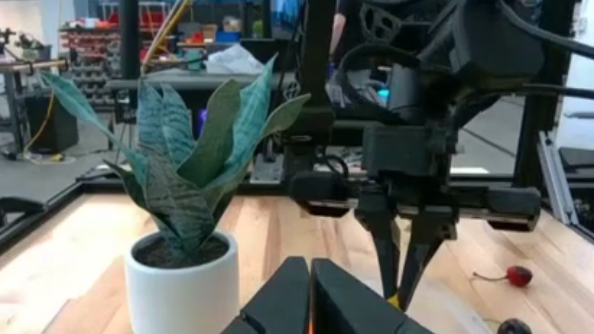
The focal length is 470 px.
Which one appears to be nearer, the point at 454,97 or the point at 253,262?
the point at 454,97

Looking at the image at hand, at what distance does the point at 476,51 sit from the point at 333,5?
0.386 meters

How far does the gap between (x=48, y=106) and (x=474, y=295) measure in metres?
3.707

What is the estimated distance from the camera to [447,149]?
333mm

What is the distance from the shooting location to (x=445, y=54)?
1.063ft

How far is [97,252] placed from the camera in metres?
0.538

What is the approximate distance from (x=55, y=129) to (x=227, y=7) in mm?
1731

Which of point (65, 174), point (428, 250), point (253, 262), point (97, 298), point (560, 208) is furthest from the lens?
point (65, 174)

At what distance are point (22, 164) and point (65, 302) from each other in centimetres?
355.1

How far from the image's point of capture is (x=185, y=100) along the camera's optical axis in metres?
1.001

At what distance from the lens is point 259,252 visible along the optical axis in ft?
1.794

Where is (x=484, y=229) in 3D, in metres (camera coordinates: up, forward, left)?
(-0.081, 0.616, -0.241)

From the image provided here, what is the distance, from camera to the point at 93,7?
4.453 meters

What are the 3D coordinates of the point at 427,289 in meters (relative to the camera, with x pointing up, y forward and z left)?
(-0.121, 0.461, -0.127)

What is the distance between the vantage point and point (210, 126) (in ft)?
1.109

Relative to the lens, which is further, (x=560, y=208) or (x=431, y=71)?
(x=560, y=208)

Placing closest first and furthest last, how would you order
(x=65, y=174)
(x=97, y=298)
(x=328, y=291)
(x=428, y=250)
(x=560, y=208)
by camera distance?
(x=328, y=291)
(x=428, y=250)
(x=97, y=298)
(x=560, y=208)
(x=65, y=174)

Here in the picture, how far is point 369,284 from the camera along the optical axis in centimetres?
48.0

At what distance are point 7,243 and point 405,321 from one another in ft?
1.989

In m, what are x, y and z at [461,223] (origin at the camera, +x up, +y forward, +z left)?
(-0.077, 0.640, -0.220)

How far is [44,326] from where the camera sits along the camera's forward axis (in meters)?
0.400

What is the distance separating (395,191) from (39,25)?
4891mm
